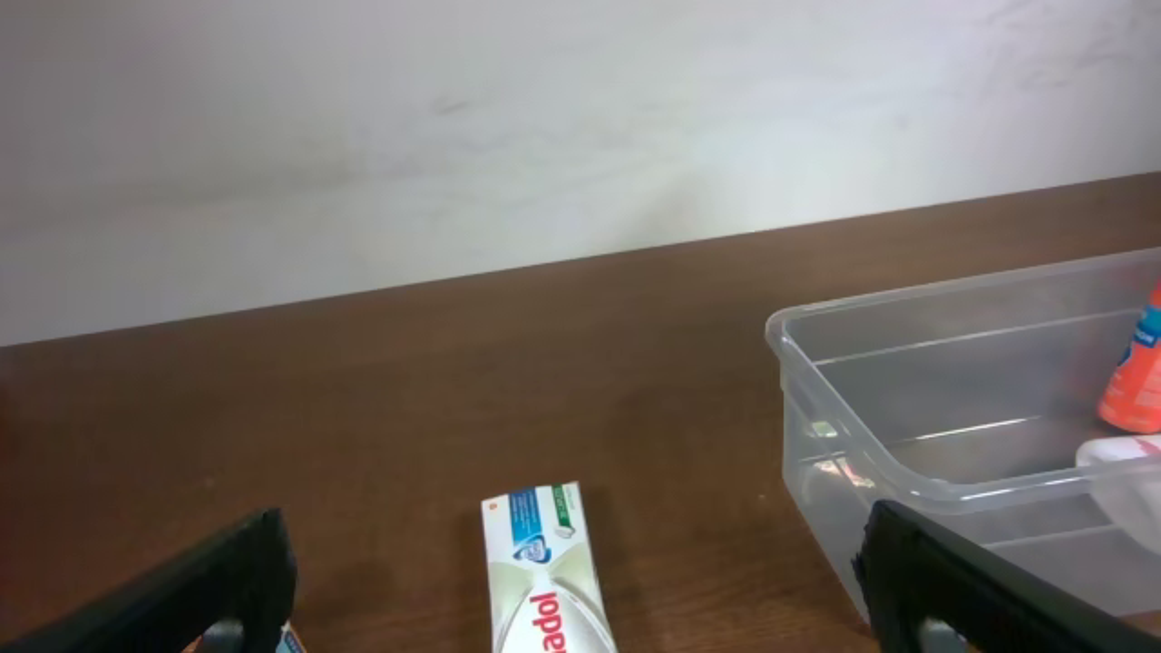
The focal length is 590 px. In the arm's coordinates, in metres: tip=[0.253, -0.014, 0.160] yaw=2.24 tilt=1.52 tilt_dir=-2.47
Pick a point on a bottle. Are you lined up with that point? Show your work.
Bottle: at (1131, 405)
Going straight down, the gripper lands: below the image
Offset right in the image ~ 0.283 m
Offset up in the image ~ 0.188 m
Image right, in the arm's axes = (cos(yaw), sin(yaw)) = (cos(2.24), sin(2.24)) = (-0.620, 0.784)
Image up, in the arm's axes = (-sin(yaw), cos(yaw)) = (-0.784, -0.620)
Move = offset right * image right + offset up * image up = 0.283 * (-0.620, 0.784) + 0.188 * (-0.784, -0.620) = (-0.323, 0.105) m
Target = tip + move = (0.253, -0.014) + (-0.323, 0.105) = (-0.070, 0.091) m
Length of the move = sqrt((-0.323)**2 + 0.105**2) = 0.340 m
Lined up (within 0.02 m)? 0.340 >= 0.02, so no
